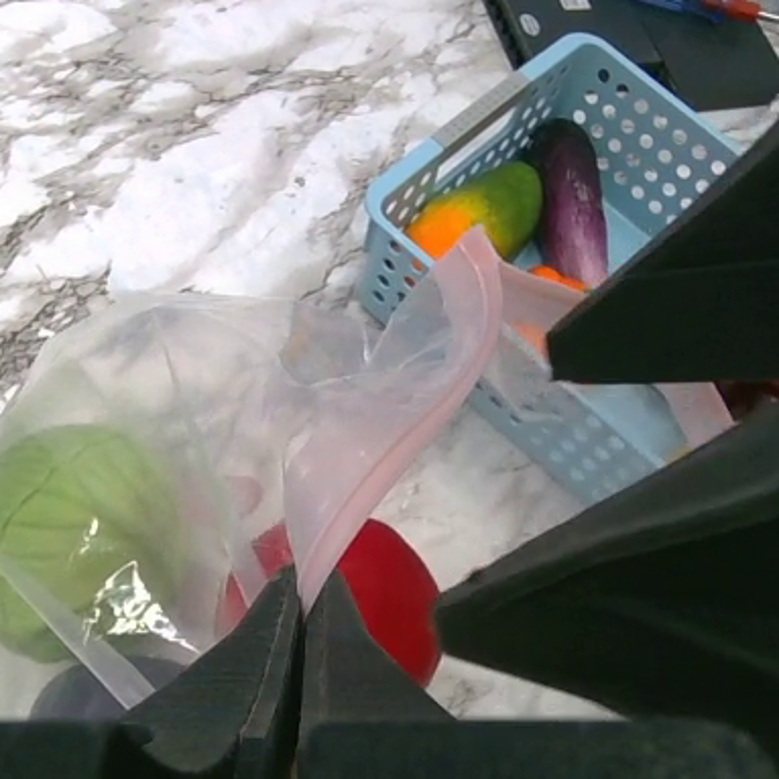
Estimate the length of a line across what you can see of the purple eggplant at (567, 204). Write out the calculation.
Real size: about 3.4 cm
Opposite edges: (543, 208), (600, 200)
Size in the image = sqrt((600 - 543)^2 + (208 - 200)^2) = 58 px
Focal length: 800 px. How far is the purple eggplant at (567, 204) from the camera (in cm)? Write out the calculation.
Distance from the camera = focal length * real size / size in the image = 800 * 3.4 / 58 = 46.9 cm
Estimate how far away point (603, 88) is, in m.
0.486
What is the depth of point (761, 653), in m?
0.108
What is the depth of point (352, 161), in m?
0.515
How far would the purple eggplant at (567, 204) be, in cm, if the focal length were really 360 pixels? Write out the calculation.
Distance from the camera = focal length * real size / size in the image = 360 * 3.4 / 58 = 21.1 cm
